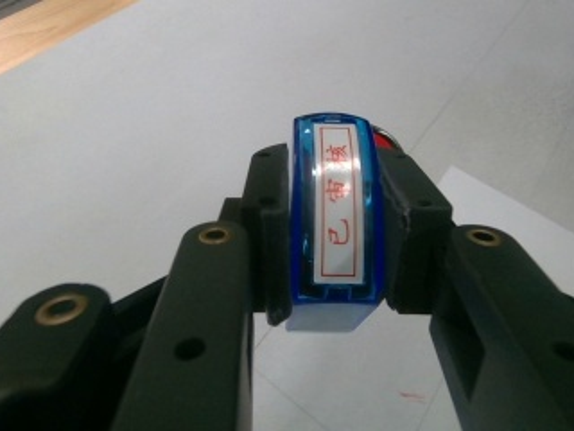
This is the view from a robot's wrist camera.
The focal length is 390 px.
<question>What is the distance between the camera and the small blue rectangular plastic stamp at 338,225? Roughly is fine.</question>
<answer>10 cm</answer>
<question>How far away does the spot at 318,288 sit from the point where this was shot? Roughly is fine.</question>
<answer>10 cm</answer>
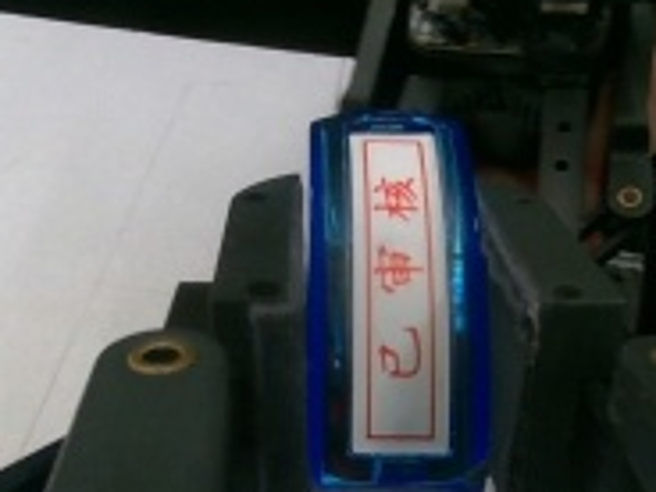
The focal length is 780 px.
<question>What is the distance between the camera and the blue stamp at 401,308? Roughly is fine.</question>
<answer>10 cm</answer>
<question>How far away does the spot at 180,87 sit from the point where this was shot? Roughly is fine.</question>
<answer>49 cm</answer>
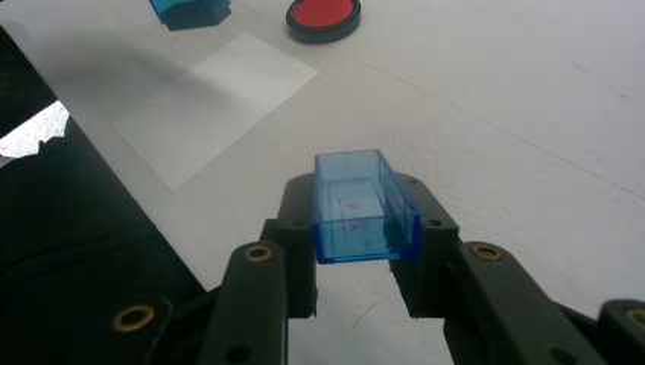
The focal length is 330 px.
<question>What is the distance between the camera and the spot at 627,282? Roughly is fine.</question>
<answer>16 cm</answer>
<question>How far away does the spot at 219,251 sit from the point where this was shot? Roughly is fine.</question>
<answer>20 cm</answer>
